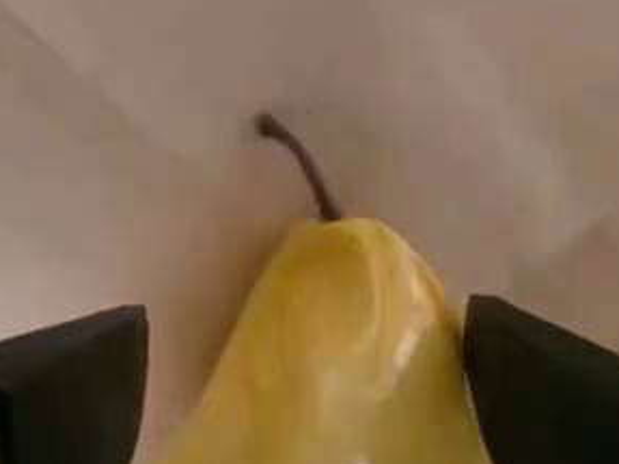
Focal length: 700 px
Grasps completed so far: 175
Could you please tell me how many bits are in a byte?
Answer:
There are eight bits in a byte.
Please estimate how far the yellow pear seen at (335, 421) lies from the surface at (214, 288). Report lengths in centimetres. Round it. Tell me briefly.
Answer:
Roughly 4 cm in a straight line.
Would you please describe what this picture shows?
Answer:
A yellow pear with a dark, curved stem lies on a pale brownish surface, with a dark gripper finger on either side of it.
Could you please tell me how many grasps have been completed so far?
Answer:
So far, 175 grasps have been completed.
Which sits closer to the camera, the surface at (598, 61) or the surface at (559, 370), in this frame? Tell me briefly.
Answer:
The surface at (559, 370), by the look of it.
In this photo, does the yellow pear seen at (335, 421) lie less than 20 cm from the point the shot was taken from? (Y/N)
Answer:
Y.
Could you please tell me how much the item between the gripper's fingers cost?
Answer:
Can't tell from the photo.
